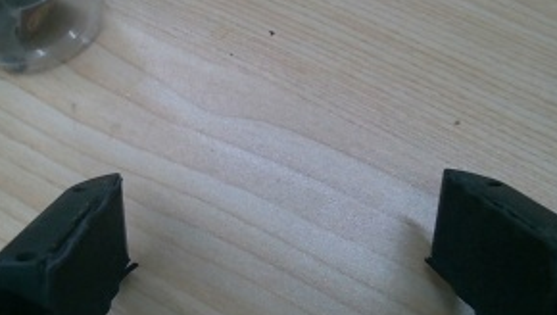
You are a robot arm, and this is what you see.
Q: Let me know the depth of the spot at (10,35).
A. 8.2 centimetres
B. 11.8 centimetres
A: B
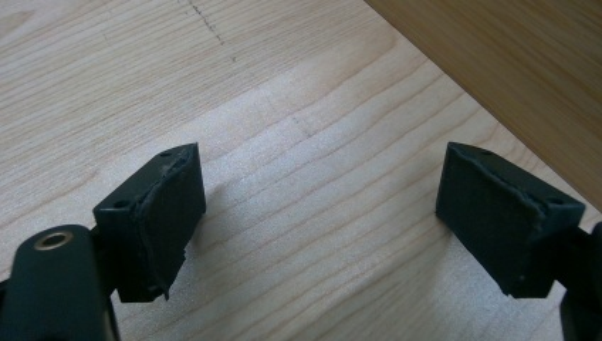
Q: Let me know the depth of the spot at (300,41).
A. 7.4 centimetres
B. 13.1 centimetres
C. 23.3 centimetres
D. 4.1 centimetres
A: B
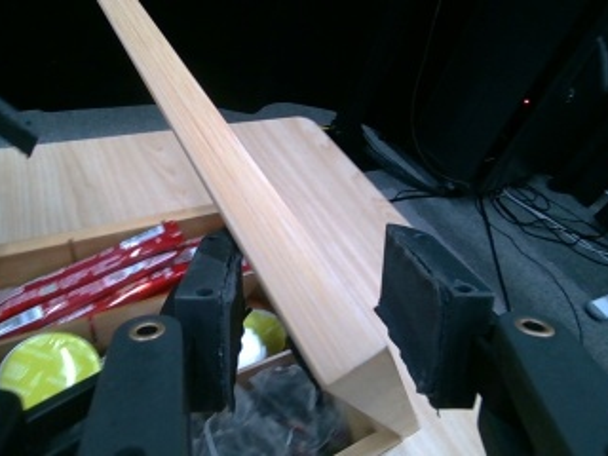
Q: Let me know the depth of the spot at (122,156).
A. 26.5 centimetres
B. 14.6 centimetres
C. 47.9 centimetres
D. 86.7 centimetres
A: C
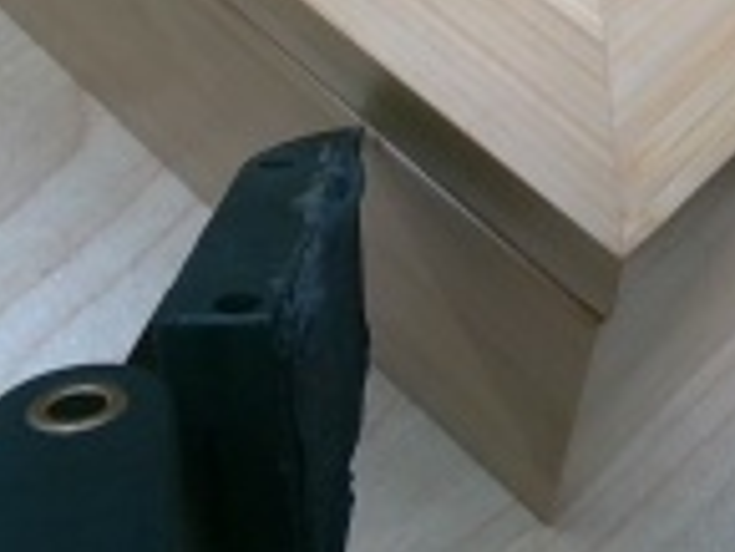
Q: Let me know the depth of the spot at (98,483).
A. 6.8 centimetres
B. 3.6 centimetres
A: A
